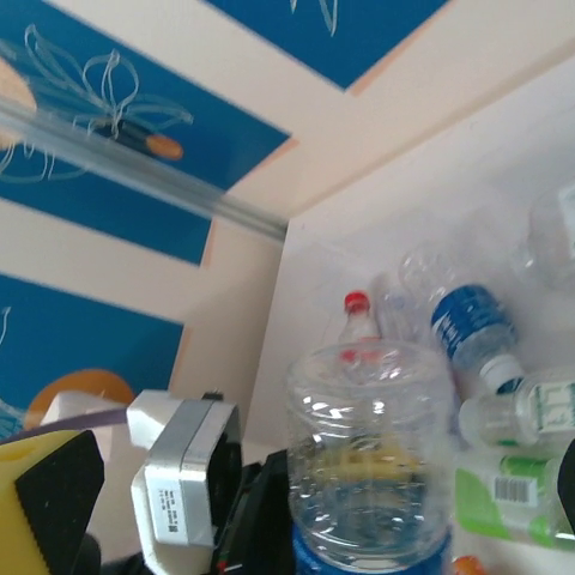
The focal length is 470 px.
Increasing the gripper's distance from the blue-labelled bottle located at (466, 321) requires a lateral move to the left.
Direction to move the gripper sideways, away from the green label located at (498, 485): left.
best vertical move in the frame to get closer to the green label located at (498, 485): down
